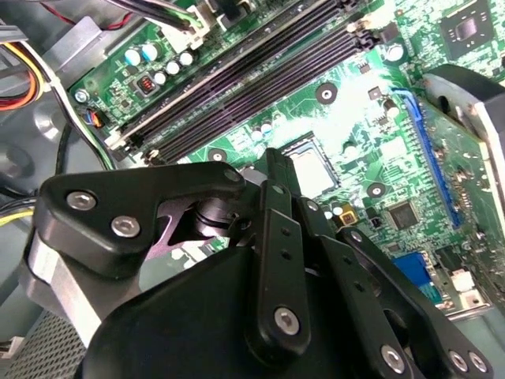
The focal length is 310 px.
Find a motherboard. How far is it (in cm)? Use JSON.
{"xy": [318, 80], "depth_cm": 17.1}
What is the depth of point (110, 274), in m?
0.072
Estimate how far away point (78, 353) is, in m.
0.146
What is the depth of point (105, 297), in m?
0.069
